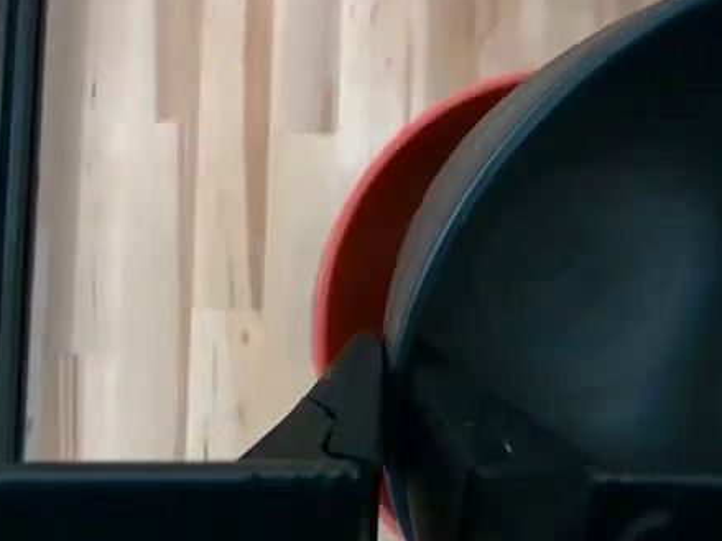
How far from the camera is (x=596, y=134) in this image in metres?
0.119

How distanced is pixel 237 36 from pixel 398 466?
31.9 cm

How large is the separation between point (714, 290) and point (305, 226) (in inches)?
9.32

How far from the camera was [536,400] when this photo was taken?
13.8cm

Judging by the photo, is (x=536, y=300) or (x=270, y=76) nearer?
(x=536, y=300)

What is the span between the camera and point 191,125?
1.094ft

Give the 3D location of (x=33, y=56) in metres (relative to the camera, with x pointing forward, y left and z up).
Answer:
(0.321, 0.203, 0.132)

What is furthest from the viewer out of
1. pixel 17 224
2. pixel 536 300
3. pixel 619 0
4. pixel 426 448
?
pixel 619 0

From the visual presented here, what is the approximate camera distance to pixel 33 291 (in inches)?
12.55

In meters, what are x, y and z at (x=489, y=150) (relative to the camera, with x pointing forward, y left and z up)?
(0.087, -0.021, 0.019)

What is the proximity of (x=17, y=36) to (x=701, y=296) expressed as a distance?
378 mm

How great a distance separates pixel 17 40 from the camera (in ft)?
1.038

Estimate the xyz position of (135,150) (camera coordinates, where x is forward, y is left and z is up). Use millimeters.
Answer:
(330, 142, 75)

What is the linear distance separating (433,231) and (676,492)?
0.195ft

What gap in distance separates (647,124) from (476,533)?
10.1 cm

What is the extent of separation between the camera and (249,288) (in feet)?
1.090

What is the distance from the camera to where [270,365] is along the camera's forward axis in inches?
13.05

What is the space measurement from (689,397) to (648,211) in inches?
2.08

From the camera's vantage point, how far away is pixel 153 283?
0.327 metres

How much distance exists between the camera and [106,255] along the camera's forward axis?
0.325 meters

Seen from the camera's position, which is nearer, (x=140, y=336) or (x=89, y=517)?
(x=89, y=517)

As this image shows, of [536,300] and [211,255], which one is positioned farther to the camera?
[211,255]

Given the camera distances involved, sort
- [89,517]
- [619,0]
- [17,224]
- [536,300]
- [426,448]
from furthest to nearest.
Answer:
[619,0]
[17,224]
[536,300]
[426,448]
[89,517]
